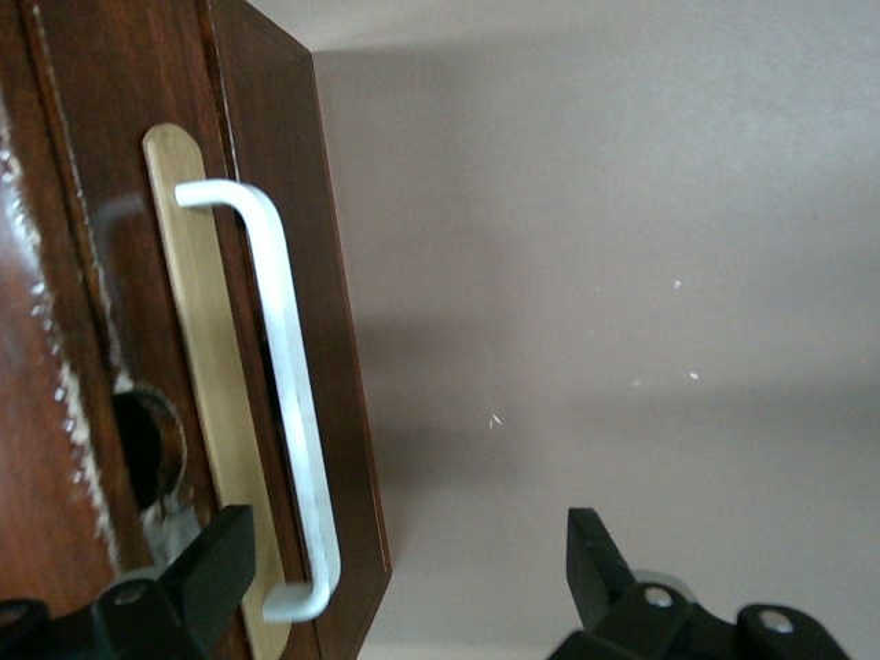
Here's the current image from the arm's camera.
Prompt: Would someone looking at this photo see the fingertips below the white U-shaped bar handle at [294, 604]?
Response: No.

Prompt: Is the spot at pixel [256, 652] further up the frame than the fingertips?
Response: No.

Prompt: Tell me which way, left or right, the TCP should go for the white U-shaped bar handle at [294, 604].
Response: Should be left.

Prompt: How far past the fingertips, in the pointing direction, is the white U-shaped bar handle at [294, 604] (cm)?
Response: Approximately 3.3 cm.

